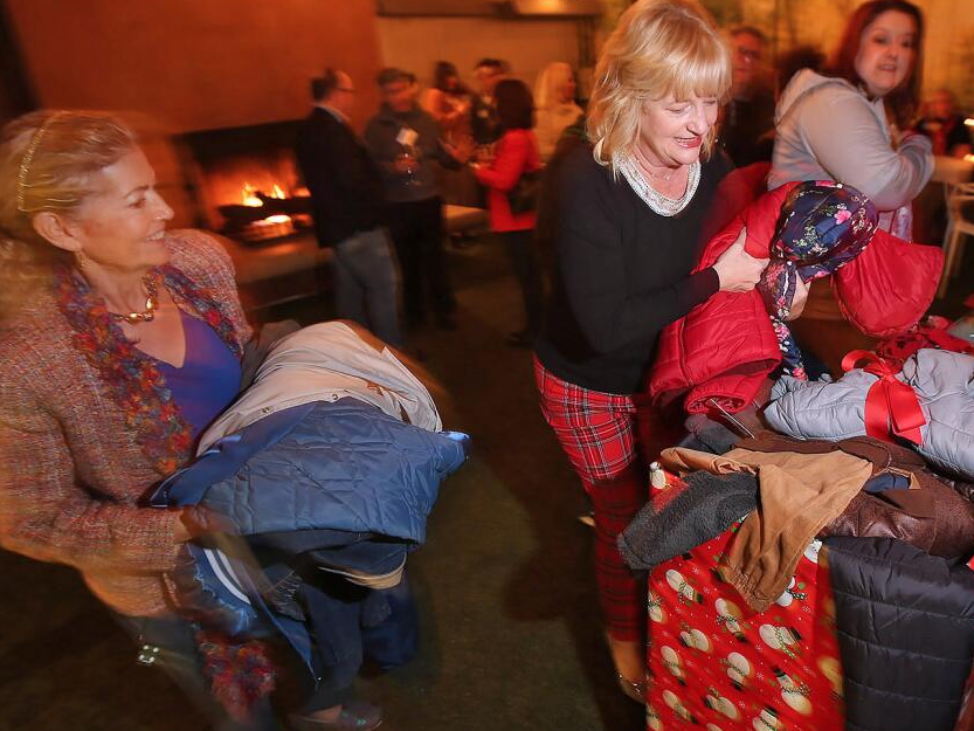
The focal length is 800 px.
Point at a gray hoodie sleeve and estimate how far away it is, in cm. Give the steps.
Pixel: (863, 147)
Endpoints: (801, 101), (919, 190)
Size in pixels = √((919 − 801)² + (190 − 101)²) = 148 px
Physical size ≈ 36.4 cm
Distance = focal length × physical size / size in pixels = 800 × 36.4 / 148 = 196.8 cm
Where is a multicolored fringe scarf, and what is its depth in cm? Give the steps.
Pixel: (165, 445)
Endpoints: (77, 273), (249, 710)
Size in pixels = √((249 − 77)² + (710 − 273)²) = 470 px
Physical size ≈ 87.3 cm
Distance = focal length × physical size / size in pixels = 800 × 87.3 / 470 = 148.6 cm
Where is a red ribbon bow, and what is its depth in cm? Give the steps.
Pixel: (886, 400)
Endpoints: (857, 350), (914, 443)
Size in pixels = √((914 − 857)² + (443 − 350)²) = 109 px
Physical size ≈ 19.0 cm
Distance = focal length × physical size / size in pixels = 800 × 19.0 / 109 = 139.4 cm
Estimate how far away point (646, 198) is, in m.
1.595
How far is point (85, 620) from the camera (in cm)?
266.6
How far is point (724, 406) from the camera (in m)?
1.466
